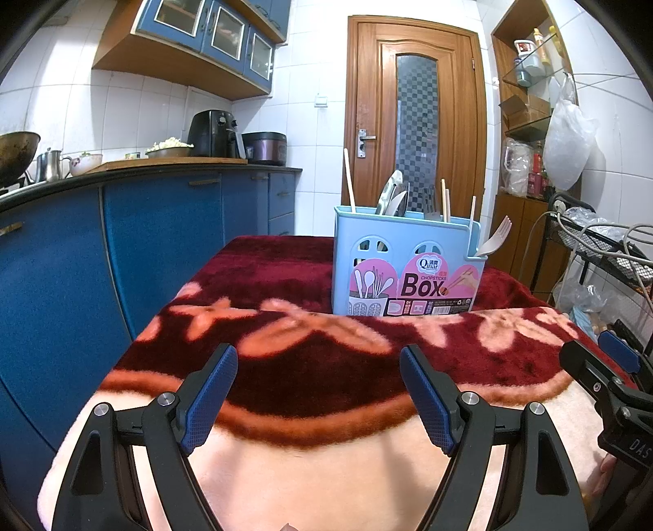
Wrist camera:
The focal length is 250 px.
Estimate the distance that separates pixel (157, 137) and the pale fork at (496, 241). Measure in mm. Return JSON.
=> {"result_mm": 1354}
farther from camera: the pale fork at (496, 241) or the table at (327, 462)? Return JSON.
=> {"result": "pale fork"}
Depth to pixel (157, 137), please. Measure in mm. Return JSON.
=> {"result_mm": 890}
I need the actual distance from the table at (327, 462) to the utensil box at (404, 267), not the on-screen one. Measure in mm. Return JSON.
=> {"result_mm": 199}
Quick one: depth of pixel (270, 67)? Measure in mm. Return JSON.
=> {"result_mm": 1164}
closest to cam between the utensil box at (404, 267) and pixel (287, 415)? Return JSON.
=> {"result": "pixel (287, 415)"}
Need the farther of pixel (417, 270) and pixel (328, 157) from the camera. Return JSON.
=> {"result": "pixel (328, 157)"}
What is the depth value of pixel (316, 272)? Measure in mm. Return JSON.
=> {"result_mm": 377}
